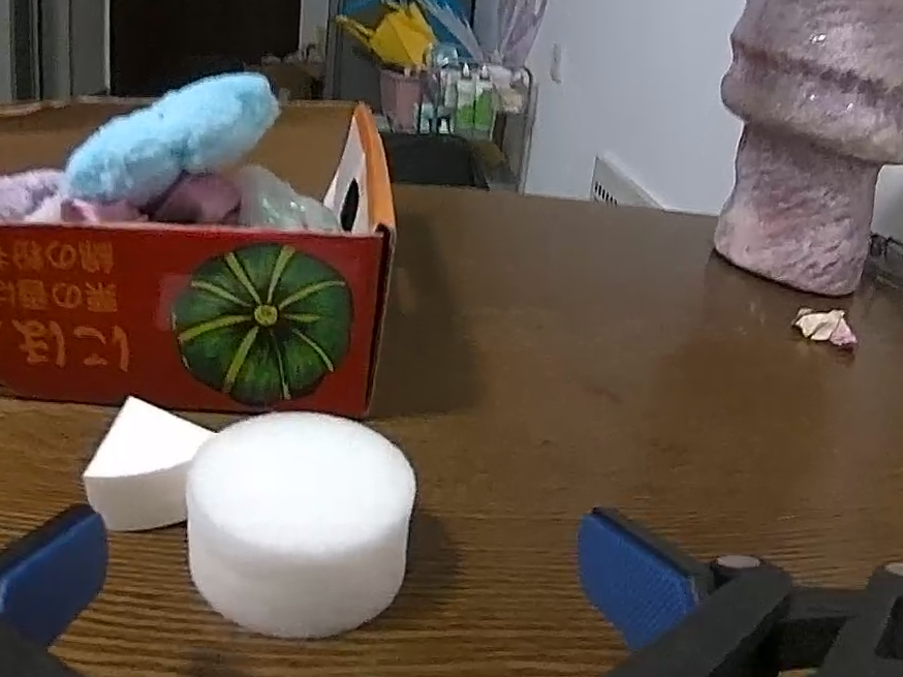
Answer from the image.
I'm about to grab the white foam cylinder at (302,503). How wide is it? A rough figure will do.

Maybe 6cm.

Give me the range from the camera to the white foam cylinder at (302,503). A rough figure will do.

Somewhere near 18cm.

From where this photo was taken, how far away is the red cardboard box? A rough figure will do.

Roughly 25cm from the viewpoint.

